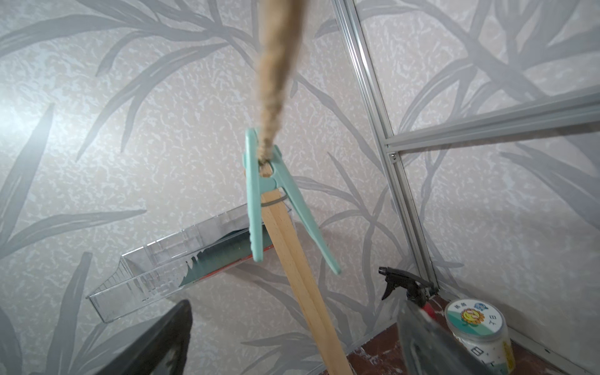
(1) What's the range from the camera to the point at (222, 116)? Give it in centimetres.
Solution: 46.7
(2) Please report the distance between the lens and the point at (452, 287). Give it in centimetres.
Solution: 53.8
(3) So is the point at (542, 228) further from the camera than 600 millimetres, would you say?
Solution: Nope
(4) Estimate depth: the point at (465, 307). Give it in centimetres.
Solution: 39.3
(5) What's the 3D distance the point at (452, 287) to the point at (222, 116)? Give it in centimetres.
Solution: 68.7
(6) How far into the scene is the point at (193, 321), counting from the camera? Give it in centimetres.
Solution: 48.2
